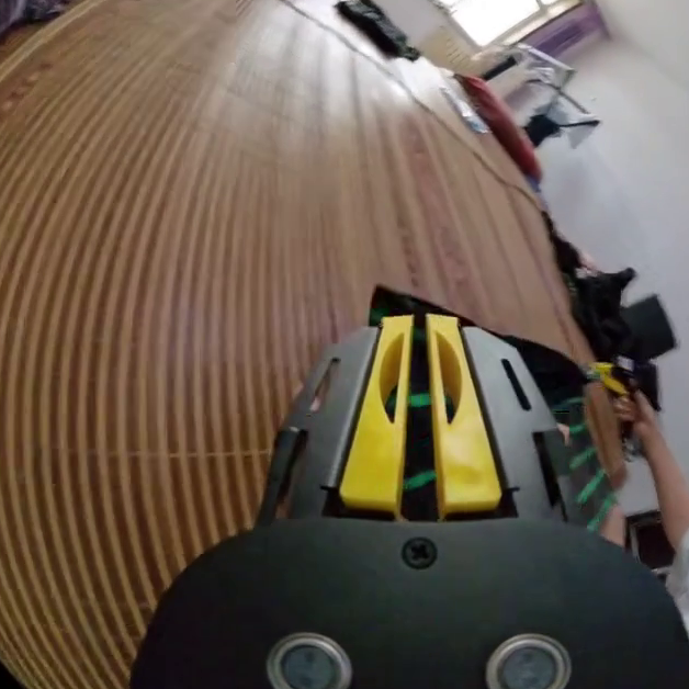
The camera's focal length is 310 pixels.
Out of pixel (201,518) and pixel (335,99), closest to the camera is pixel (201,518).
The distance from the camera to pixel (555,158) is 3191 mm.
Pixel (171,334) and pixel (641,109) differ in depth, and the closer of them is pixel (171,334).
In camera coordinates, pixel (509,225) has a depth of 952 mm.
